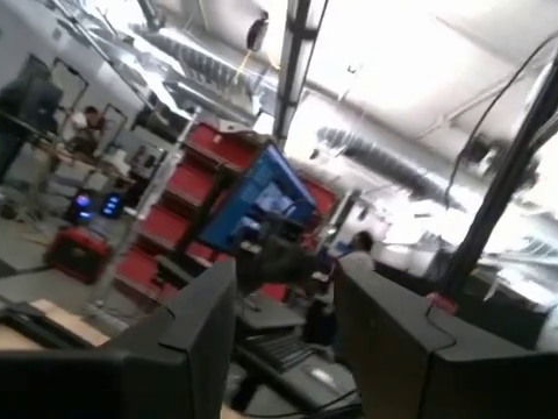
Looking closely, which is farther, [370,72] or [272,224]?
[370,72]

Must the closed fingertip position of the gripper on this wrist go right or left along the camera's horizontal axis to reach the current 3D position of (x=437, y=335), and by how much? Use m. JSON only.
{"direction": "right", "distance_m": 0.024}

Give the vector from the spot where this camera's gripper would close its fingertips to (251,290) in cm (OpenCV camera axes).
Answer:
(-5.4, 13.1, 59.2)

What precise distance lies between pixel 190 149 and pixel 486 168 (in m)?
2.984

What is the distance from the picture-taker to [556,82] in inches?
30.17

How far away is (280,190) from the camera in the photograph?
1.478 m

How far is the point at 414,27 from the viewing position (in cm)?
278.7

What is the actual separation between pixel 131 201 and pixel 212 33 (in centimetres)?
241.3

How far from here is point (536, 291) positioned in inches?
177.80

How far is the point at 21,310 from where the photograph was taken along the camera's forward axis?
2.353ft

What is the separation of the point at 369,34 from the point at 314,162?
208.0 cm

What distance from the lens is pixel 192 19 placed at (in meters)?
4.221

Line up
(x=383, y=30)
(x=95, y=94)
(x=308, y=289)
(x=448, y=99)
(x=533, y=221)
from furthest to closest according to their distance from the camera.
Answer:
(x=95, y=94) > (x=533, y=221) > (x=448, y=99) > (x=383, y=30) > (x=308, y=289)

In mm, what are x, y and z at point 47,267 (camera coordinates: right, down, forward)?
(-1963, 486, 3039)

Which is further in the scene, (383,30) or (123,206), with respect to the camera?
(123,206)

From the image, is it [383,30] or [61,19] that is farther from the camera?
[61,19]

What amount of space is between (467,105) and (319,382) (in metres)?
2.994

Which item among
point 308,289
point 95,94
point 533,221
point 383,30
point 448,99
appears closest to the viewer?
point 308,289

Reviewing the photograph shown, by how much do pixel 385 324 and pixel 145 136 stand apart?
17.917 ft

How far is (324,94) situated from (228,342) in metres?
4.499

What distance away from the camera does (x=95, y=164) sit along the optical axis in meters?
4.722

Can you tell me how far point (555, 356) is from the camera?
4.0cm

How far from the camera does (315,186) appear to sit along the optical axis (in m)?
2.607

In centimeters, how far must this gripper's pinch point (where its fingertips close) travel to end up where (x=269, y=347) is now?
110.8

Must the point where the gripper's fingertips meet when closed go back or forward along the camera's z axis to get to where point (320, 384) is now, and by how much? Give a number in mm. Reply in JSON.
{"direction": "forward", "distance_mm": 1040}

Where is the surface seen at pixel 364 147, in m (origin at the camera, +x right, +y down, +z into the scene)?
(0.964, -0.708, 4.378)

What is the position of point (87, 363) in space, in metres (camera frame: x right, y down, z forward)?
(-0.018, 0.015, 0.034)
